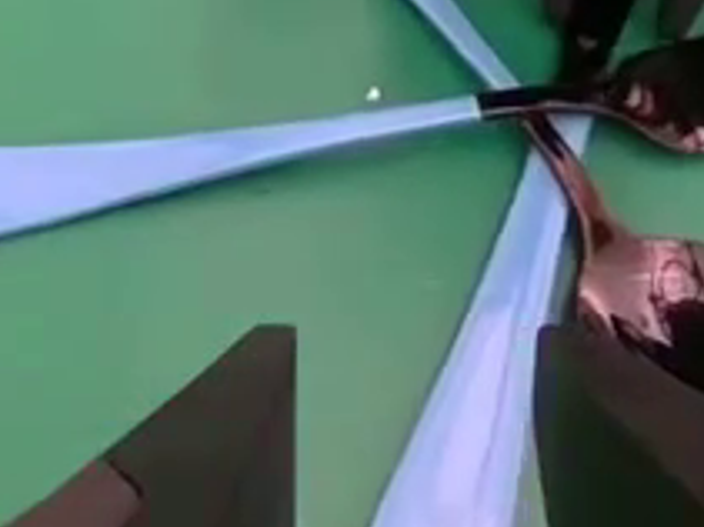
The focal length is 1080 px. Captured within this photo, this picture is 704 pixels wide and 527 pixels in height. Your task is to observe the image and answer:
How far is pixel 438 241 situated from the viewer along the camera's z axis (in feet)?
0.65

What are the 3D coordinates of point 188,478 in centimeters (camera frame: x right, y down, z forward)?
(-1.1, 1.4, 7.1)

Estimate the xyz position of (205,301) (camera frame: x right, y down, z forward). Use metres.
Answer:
(-0.026, 0.006, 0.190)

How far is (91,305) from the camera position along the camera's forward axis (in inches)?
7.41

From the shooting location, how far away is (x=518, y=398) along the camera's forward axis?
187 mm

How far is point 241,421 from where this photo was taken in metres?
0.08

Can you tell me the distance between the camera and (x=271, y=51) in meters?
0.21

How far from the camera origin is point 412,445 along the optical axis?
18.2 cm

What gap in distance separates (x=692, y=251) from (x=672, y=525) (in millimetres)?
120

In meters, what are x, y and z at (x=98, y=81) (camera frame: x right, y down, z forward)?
(-0.050, -0.036, 0.208)

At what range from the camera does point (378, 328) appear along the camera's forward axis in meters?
0.19

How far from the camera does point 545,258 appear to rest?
0.20 metres

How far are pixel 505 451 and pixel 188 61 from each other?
9.6cm

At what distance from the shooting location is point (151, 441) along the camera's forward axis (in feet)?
0.25

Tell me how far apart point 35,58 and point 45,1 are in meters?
0.01

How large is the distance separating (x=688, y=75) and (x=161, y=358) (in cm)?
11.8
